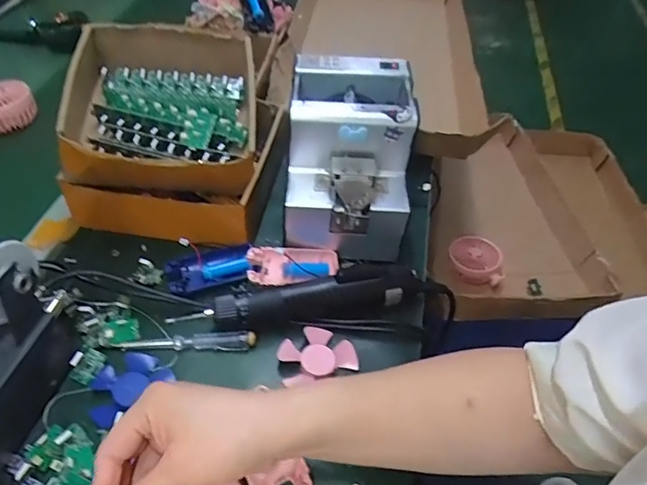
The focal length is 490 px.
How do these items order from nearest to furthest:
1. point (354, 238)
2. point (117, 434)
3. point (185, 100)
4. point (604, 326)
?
point (117, 434), point (604, 326), point (354, 238), point (185, 100)

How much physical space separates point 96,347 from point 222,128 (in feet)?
0.898

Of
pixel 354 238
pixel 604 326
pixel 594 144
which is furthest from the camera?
pixel 594 144

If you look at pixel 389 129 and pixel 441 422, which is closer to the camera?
pixel 441 422

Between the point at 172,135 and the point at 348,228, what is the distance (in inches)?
8.81

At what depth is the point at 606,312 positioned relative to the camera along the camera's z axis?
34.0cm

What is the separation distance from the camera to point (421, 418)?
1.130 feet

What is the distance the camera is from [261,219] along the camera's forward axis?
1.983ft

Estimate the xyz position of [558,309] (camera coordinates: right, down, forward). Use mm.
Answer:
(363, 105, 779)

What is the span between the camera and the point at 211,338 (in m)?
0.448

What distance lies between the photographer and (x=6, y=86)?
2.164ft

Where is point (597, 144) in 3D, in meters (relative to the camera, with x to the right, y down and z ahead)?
(0.636, -0.225, 1.195)

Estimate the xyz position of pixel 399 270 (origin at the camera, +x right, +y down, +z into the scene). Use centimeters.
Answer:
(7.3, 2.8, 48.1)

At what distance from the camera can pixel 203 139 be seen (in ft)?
1.752

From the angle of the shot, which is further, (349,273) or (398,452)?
(349,273)

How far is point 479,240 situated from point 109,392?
67.8cm

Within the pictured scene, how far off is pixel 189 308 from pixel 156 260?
0.092m

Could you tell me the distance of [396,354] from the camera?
470 mm

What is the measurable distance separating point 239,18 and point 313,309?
1.581ft

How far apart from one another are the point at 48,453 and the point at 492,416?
0.340m

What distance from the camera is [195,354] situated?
440 millimetres

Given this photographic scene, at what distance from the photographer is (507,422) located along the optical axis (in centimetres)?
36.2

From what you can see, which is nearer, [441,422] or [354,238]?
[441,422]
